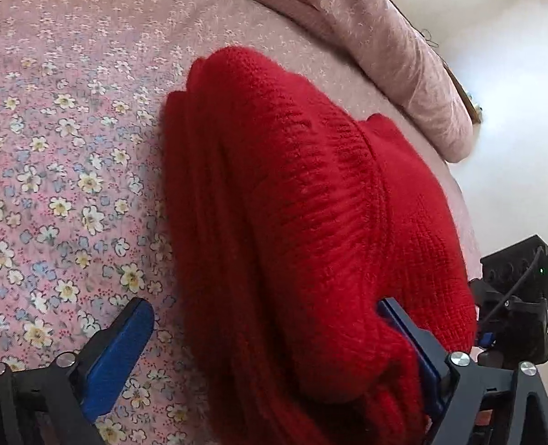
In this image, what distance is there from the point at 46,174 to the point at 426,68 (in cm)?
73.4

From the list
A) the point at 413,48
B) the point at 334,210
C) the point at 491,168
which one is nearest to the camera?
the point at 334,210

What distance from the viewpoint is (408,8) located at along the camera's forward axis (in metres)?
1.857

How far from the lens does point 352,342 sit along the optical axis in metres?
0.076

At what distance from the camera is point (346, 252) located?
0.091 meters

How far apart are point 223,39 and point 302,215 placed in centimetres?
25.4

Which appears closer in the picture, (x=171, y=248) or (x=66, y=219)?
(x=66, y=219)

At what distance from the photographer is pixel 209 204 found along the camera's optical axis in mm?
119

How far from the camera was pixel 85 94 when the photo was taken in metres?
0.122

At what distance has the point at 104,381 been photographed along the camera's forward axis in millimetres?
63

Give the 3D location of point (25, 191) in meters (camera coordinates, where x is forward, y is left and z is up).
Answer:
(0.086, 0.109, 0.014)

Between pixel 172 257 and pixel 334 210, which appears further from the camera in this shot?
pixel 172 257

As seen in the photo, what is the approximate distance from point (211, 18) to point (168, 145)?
21.6 centimetres

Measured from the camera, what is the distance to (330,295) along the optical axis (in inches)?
3.24

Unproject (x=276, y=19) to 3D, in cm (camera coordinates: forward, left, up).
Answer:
(35.6, -0.8, 31.9)

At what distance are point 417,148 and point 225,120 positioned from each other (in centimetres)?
61.2

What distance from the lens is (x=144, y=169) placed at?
0.134 meters

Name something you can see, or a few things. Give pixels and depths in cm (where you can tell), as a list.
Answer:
- pink floral sheet (13, 154)
- small ribbed sweater (309, 208): 9.0 cm
